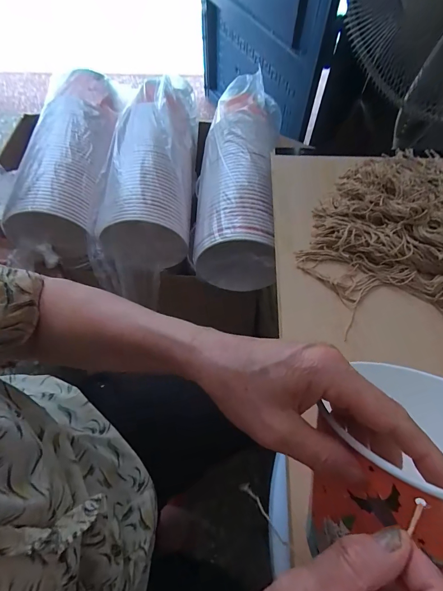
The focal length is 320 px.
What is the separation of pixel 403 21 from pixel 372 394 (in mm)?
1379

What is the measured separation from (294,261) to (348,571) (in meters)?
0.36

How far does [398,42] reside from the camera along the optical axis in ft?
3.67

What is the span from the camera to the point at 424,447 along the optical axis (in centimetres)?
17.3

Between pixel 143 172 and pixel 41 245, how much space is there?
0.791 feet

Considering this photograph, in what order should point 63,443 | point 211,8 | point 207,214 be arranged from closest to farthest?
1. point 63,443
2. point 207,214
3. point 211,8

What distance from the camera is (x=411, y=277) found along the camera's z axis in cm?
43.8

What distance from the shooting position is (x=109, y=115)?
28.70 inches

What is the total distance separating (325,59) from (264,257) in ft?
2.75

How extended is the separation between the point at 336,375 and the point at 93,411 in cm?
33.9

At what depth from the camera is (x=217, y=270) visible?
2.030ft

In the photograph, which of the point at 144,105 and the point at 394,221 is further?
the point at 144,105

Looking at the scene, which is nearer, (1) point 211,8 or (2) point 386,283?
(2) point 386,283

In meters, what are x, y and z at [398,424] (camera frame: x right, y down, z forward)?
(0.096, 0.070, 0.176)

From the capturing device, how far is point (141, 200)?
0.58 meters

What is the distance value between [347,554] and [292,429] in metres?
0.06

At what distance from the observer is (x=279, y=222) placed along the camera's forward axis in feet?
1.64

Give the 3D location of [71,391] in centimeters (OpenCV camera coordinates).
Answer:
(-19.8, 12.6, 42.8)

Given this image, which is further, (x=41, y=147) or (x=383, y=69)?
(x=383, y=69)

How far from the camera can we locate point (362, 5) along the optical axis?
0.94 meters

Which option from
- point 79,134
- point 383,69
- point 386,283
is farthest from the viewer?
point 383,69

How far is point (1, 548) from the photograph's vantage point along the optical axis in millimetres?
194

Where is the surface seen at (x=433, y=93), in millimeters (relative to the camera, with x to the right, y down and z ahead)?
(470, -449, 720)
